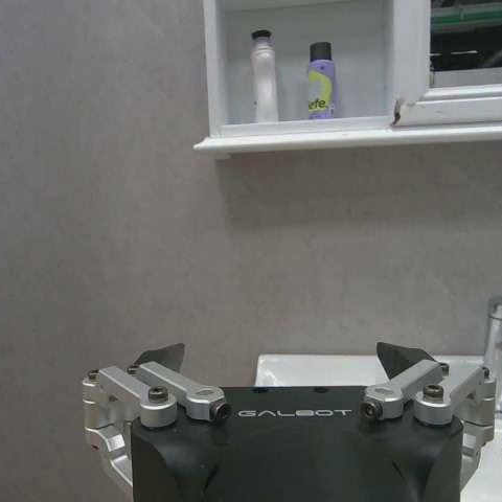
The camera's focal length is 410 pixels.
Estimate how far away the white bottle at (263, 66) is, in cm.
61.1
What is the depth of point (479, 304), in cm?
70.7
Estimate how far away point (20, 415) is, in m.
0.826
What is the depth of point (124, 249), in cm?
74.7
